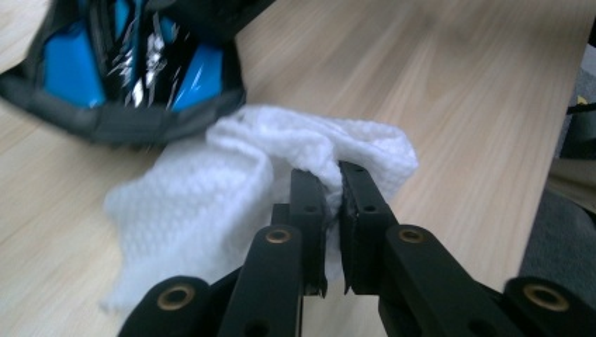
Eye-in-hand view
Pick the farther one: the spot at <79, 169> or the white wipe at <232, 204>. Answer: The spot at <79, 169> is more distant.
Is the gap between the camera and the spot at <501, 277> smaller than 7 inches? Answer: yes
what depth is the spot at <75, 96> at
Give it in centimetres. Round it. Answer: It's roughly 9 centimetres from the lens.
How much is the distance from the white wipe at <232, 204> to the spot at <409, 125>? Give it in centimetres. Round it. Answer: The distance is about 10 centimetres.
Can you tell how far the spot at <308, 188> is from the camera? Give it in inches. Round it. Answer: The depth is 3 inches.
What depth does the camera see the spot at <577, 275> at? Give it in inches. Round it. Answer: The camera is 8 inches from the spot at <577, 275>.
